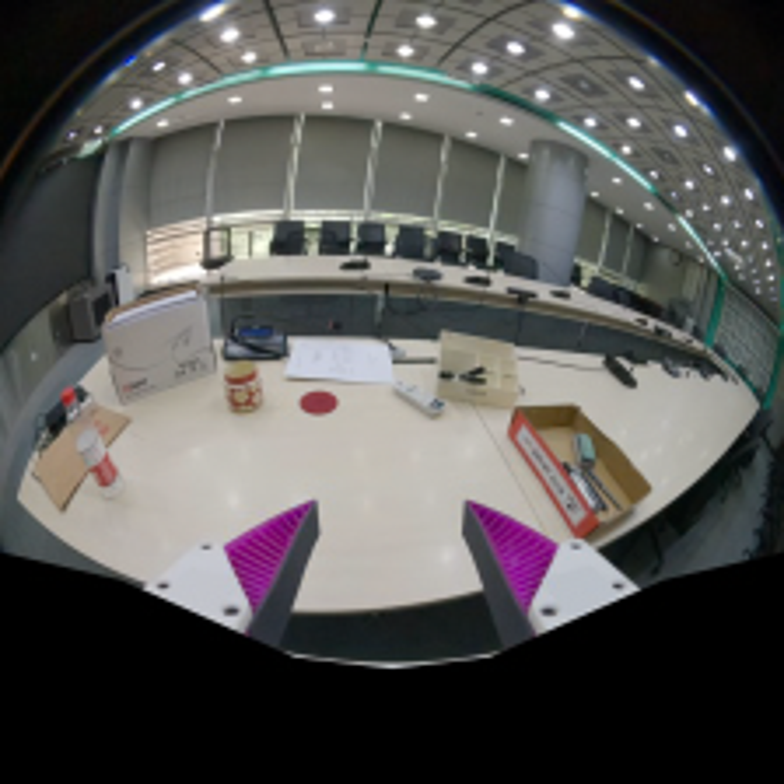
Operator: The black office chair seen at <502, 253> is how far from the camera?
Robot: I'd estimate 5735 mm.
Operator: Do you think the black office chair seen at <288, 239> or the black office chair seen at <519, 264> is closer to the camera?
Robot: The black office chair seen at <519, 264>, it seems.
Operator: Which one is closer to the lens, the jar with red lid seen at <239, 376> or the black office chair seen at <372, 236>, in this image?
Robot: It looks like the jar with red lid is nearer.
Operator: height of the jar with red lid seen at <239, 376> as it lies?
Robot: It stands 93 mm high.
